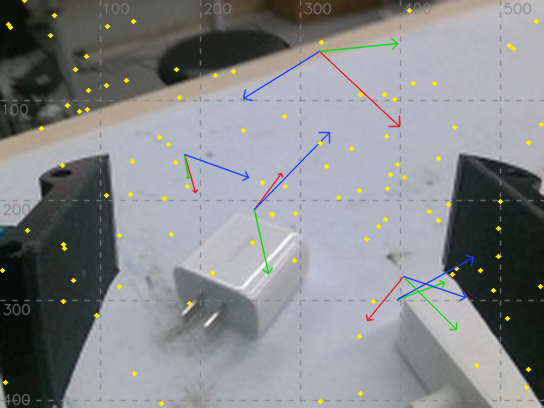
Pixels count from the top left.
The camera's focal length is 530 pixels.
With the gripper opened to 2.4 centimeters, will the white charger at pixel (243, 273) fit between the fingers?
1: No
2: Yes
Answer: 1
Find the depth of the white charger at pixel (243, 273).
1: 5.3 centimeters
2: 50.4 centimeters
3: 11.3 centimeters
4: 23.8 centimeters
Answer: 4
